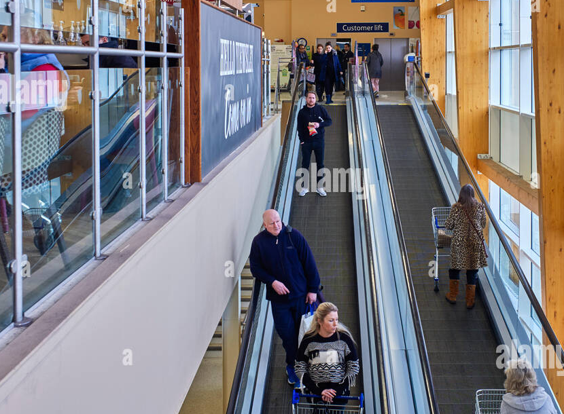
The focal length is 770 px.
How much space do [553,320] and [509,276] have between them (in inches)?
109

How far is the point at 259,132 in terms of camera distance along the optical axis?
1477 centimetres

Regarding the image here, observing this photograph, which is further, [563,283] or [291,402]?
[563,283]

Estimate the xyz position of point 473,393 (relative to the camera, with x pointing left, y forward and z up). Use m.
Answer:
(-2.02, 7.95, -1.98)

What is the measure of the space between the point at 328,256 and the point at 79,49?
6.76 meters

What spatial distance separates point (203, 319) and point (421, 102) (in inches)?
394

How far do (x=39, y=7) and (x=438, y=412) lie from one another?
4.53m

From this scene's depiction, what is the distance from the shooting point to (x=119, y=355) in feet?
15.3

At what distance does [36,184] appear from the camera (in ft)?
13.2

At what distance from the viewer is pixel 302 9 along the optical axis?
3424 cm

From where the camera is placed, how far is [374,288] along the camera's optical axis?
864 cm

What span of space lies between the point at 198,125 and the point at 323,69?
13.3 m

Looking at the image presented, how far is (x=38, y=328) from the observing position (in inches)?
145

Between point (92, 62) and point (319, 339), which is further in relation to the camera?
point (319, 339)

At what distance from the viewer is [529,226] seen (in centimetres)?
1696

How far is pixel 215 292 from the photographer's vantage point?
8.75 meters

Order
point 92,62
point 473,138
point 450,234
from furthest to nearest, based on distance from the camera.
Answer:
point 473,138, point 450,234, point 92,62

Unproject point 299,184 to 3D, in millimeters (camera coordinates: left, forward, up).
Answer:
(-314, 13692, 406)

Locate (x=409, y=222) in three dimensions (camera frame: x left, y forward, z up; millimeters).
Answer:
(-1994, 11869, -250)

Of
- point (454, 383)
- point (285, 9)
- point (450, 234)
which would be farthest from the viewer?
point (285, 9)

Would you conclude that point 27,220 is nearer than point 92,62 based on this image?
Yes

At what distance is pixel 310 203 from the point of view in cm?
1298

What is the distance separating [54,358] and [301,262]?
467 centimetres
